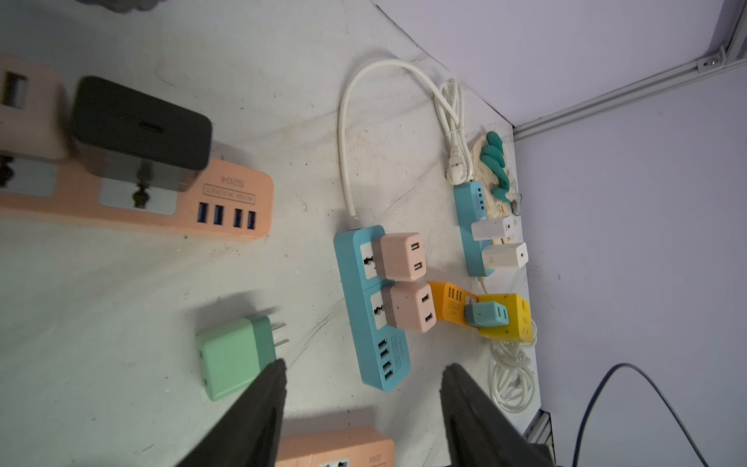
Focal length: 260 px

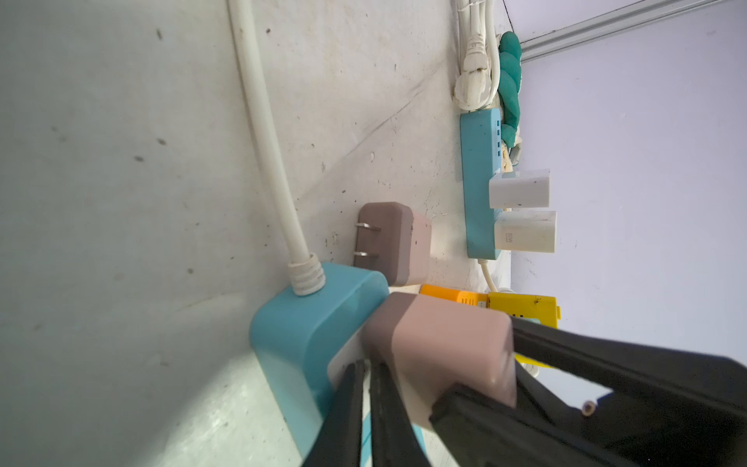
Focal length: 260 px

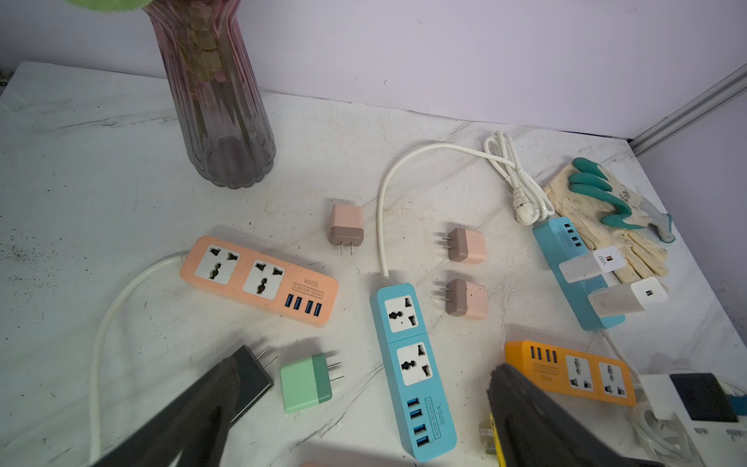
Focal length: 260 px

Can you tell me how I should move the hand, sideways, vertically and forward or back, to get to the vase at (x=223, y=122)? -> 15cm left, then 6cm up, then 22cm forward
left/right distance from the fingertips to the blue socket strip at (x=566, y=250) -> 30cm right
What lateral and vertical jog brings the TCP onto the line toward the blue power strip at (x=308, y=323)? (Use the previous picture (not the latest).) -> 2cm left, then 2cm up
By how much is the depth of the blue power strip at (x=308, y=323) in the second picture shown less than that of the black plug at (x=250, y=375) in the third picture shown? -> 16cm
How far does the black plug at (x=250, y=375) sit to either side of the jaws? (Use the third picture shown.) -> 11cm left
